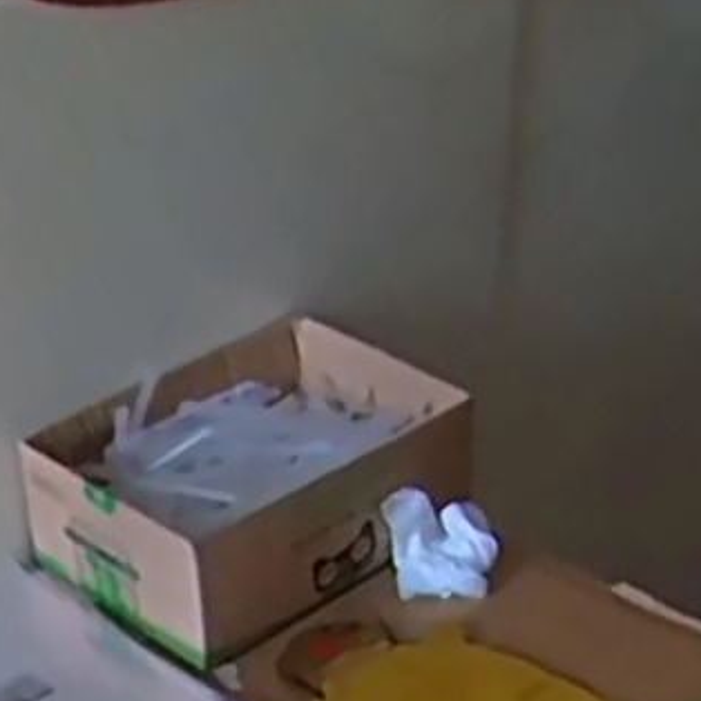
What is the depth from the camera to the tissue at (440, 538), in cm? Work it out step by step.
Opposite edges: (389, 545), (499, 545)
True size across the line of sight ≈ 5.2 cm
Apparent size = 499 − 389 = 110 px
Focal length ≈ 1500 px
Depth = focal length × true size / apparent size = 1500 × 5.2 / 110 = 70.9 cm
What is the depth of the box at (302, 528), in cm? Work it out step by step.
Opposite edges: (67, 582), (459, 388)
True size across the line of sight ≈ 21.7 cm
Apparent size = √((459 − 67)² + (582 − 388)²) = 437 px
Depth = focal length × true size / apparent size = 1500 × 21.7 / 437 = 74.5 cm
